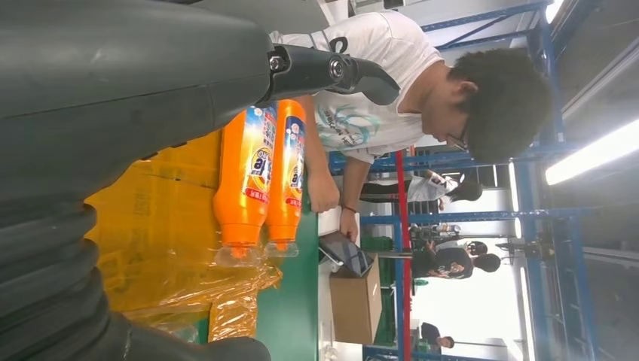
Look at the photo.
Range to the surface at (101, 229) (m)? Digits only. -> 0.306
